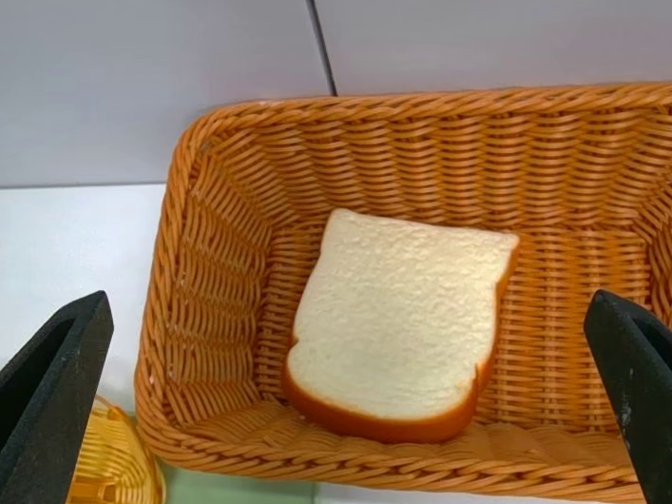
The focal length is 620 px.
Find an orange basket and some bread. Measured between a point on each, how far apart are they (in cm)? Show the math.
Orange basket: at (632, 173), depth: about 32.5 cm
Bread: at (387, 363), depth: about 30.2 cm
Difference across the image: about 16.7 cm
Depth difference = 32.5 - 30.2 = 2.3 cm
Straight-line distance = sqrt(difference across the image^2 + depth difference^2) = sqrt(16.7^2 + 2.3^2) = 16.9 cm
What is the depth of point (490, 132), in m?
0.319
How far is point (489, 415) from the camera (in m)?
0.342
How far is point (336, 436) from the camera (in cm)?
30.7
